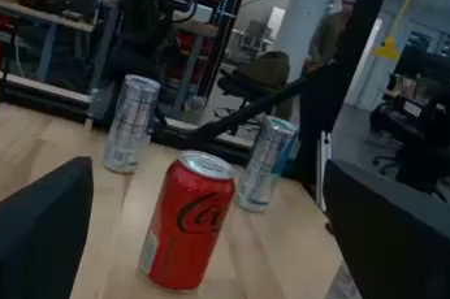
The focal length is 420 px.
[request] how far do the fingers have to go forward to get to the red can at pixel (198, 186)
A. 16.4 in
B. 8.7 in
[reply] B.
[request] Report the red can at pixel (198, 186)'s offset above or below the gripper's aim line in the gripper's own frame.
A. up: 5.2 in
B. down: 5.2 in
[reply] B.
